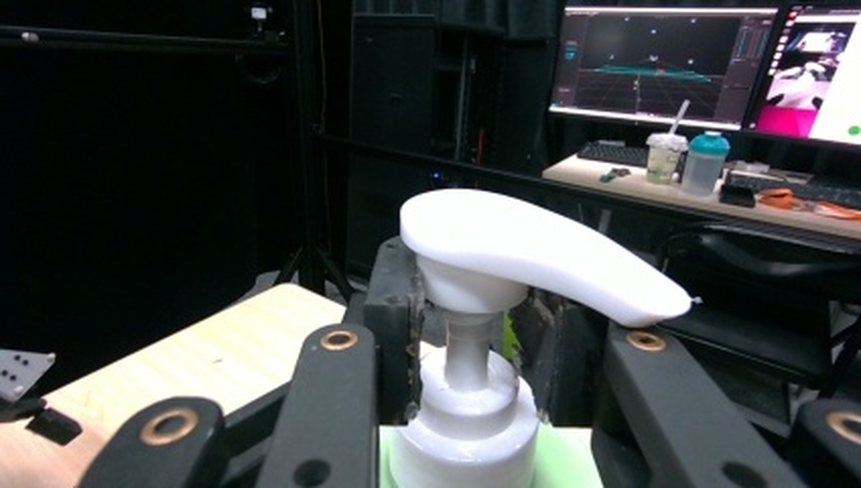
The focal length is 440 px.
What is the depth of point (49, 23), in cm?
102.8
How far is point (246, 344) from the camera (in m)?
0.681
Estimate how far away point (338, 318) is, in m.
0.759
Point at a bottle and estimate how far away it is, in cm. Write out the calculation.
Location: (709, 145)
Endpoints: (694, 194), (714, 132)
Size in the image = √((714 - 694)² + (194 - 132)²) = 65 px
True size ≈ 15.9 cm
Distance from the camera = focal length × true size / size in the image = 440 × 15.9 / 65 = 107.6 cm
